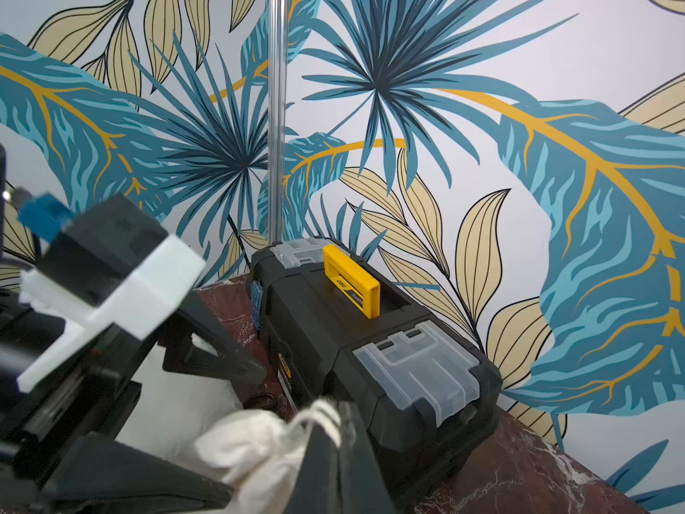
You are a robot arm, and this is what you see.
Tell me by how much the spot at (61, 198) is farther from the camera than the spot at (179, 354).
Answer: 31.3 cm
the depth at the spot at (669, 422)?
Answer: 38.9 cm
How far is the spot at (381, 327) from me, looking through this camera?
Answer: 37.5 cm
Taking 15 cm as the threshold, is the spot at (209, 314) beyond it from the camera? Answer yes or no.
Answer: yes
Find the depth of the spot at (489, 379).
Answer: 33.2 cm
